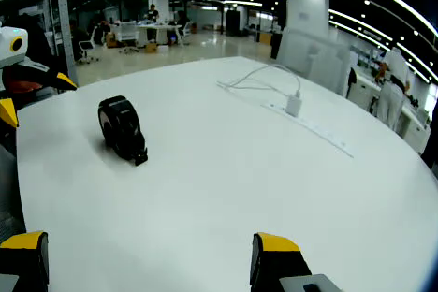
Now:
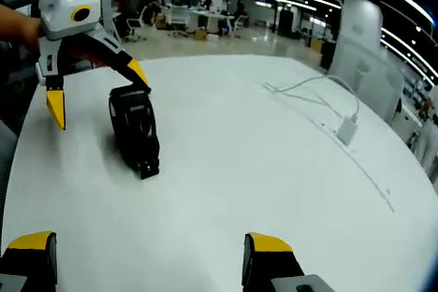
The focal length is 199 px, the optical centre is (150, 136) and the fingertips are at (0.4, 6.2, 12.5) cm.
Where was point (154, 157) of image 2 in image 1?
[141, 148]
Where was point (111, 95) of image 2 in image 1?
[101, 106]
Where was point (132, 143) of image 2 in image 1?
[124, 138]
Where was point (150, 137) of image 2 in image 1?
[136, 134]
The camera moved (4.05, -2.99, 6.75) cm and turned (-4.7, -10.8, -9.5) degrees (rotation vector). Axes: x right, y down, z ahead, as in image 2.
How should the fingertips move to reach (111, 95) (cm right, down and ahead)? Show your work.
Same point in image 1: (101, 106)
Lens distortion: small
Corrected for the turn = (101, 106) rotated by (4.7, 10.8, 9.5) degrees = (146, 85)
Shift in x = 146 - 111 = 35 px
Pixels from centre = 146 - 150 = -4 px
Depth = (focal length * move right - pixels from centre * move ahead) / shift = (199 * 4.05 - (-4) * 6.75) / 35 = (805.95 - (-27)) / 35 = 832.95 / 35 = 23.8 cm
Right of the camera = (x - centre x) * depth / focal length = (111 - 150) * 23.8 / 199 = -4.7 cm
Down from the camera = (y - centre y) * depth / focal length = (95 - 136) * 23.8 / 199 = -4.9 cm
Offset = (right, down, depth) - fingertips = (-4.7, -4.9, 23.8) - (0.4, 6.2, 12.5) = (-5.1, -11.1, 11.3) cm
Is that point where the fingertips would close? no
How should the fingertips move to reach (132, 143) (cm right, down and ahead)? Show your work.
Same point in image 1: (124, 138)
Lens distortion: small
Corrected for the turn = (124, 138) rotated by (4.7, 10.8, 9.5) degrees = (163, 121)
Shift in x = 163 - 132 = 31 px
Pixels from centre = 163 - 150 = 13 px
Depth = (focal length * move right - pixels from centre * move ahead) / shift = (199 * 4.05 - 13 * 6.75) / 31 = (805.95 - 87.75) / 31 = 718.2 / 31 = 23.2 cm
Right of the camera = (x - centre x) * depth / focal length = (132 - 150) * 23.2 / 199 = -2.1 cm
Down from the camera = (y - centre y) * depth / focal length = (143 - 136) * 23.2 / 199 = 0.8 cm
Offset = (right, down, depth) - fingertips = (-2.1, 0.8, 23.2) - (0.4, 6.2, 12.5) = (-2.5, -5.4, 10.7) cm
Is that point where the fingertips would close? no
